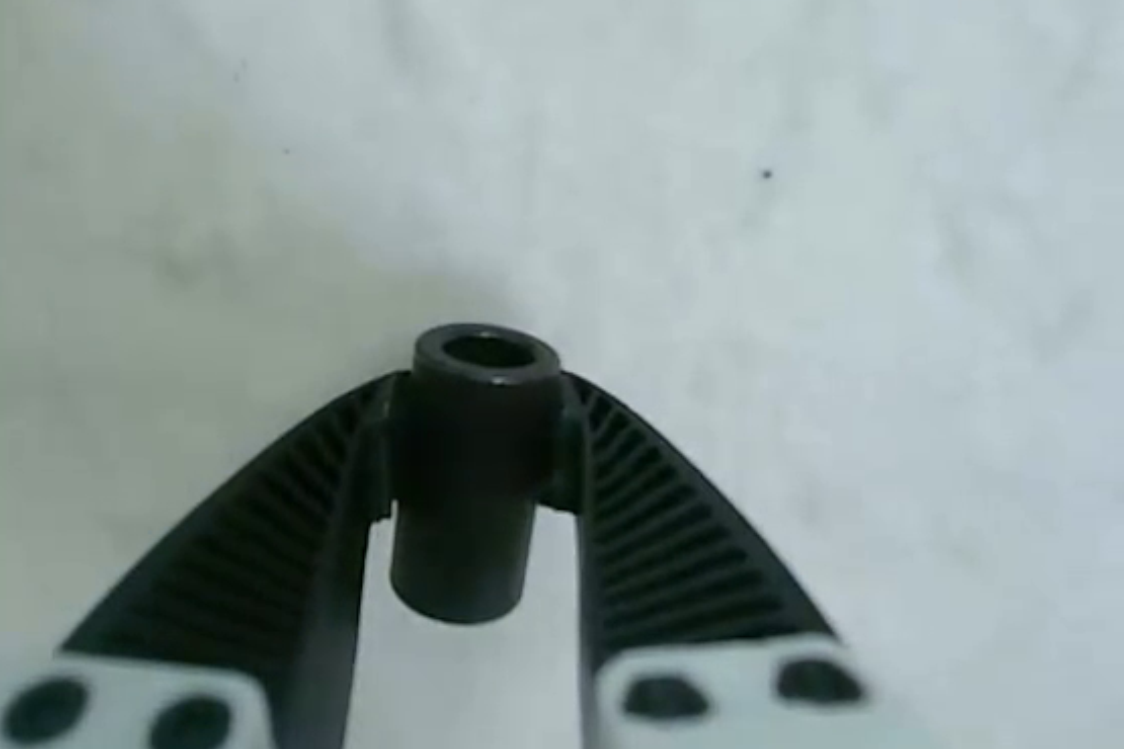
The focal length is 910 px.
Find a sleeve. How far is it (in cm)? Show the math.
Pixel: (472, 488)
Opposite edges: (487, 326), (487, 622)
Size in pixels = 622 - 326 = 296 px
Real size ≈ 3.9 cm
Distance from the camera = focal length * real size / size in pixels = 910 * 3.9 / 296 = 12.0 cm
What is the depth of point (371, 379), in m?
0.127
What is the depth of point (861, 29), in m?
0.122
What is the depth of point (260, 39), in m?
0.122
